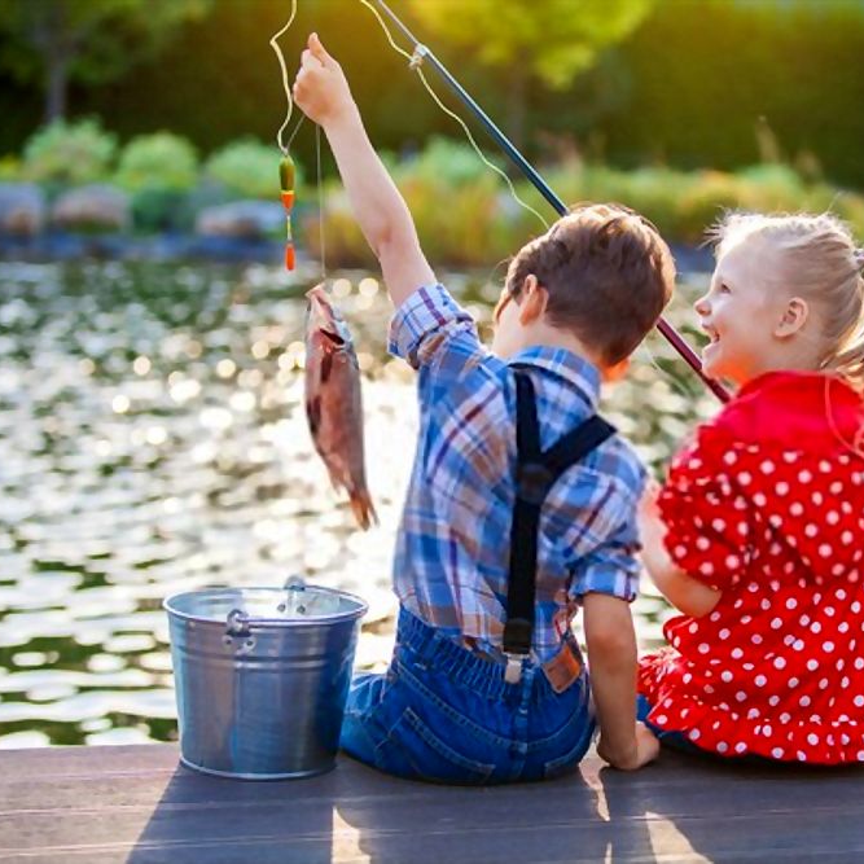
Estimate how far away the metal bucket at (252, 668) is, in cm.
292.2
